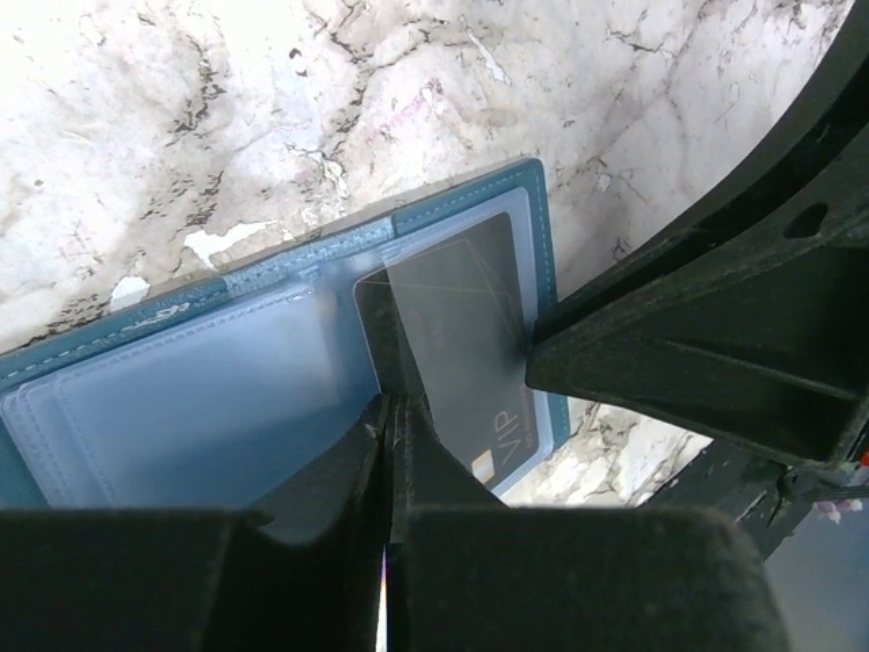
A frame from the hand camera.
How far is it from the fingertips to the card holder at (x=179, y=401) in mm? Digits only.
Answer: 50
